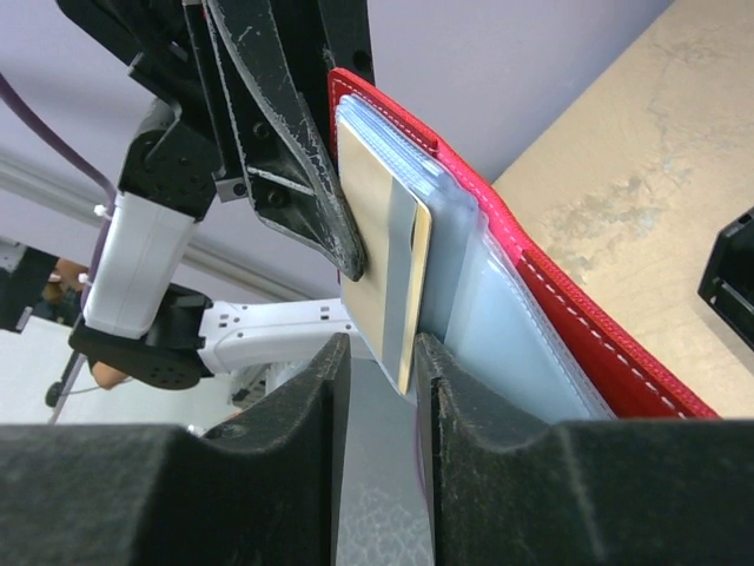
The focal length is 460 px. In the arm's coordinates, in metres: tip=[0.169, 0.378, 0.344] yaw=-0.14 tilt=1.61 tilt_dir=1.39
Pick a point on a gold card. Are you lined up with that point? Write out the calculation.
Gold card: at (394, 221)
Going straight down, the gripper lands: right of the image
Error right in the image ≈ 0.032 m, after correcting for the viewing angle (in raw pixels, the point is left of the landing spot)
Error up in the image ≈ 0.013 m
Image right, in the arm's axes = (cos(yaw), sin(yaw)) = (cos(-0.14), sin(-0.14)) = (0.990, -0.140)
Image up, in the arm's axes = (-sin(yaw), cos(yaw)) = (0.140, 0.990)
Move = error right · image right + error up · image up = 0.032 · (0.990, -0.140) + 0.013 · (0.140, 0.990) = (0.034, 0.008) m
Goal = tip + move = (0.169, 0.378) + (0.034, 0.008) = (0.203, 0.386) m
Distance to move = √(0.034² + 0.008²) = 0.035 m
Lined up (within 0.02 m)? 0.035 ≥ 0.02, so no
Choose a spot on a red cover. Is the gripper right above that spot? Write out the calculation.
Red cover: at (637, 386)
Going straight down, the gripper lands: right of the image
Error right in the image ≈ 0.063 m, after correcting for the viewing angle (in raw pixels, the point is left of the landing spot)
Error up in the image ≈ -0.042 m
Image right, in the arm's axes = (cos(yaw), sin(yaw)) = (cos(-0.14), sin(-0.14)) = (0.990, -0.140)
Image up, in the arm's axes = (-sin(yaw), cos(yaw)) = (0.140, 0.990)
Move = error right · image right + error up · image up = 0.063 · (0.990, -0.140) + (-0.042) · (0.140, 0.990) = (0.056, -0.050) m
Goal = tip + move = (0.169, 0.378) + (0.056, -0.050) = (0.225, 0.328) m
Distance to move = √(0.056² + (-0.050)²) = 0.075 m
Lined up (within 0.02 m)? 0.075 ≥ 0.02, so no
